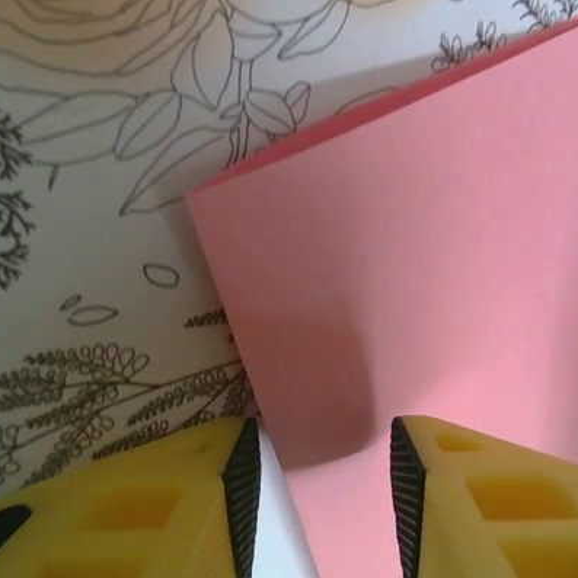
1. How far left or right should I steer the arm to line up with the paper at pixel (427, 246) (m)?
0.018 m to the right
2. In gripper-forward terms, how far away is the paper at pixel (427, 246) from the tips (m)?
0.021 m
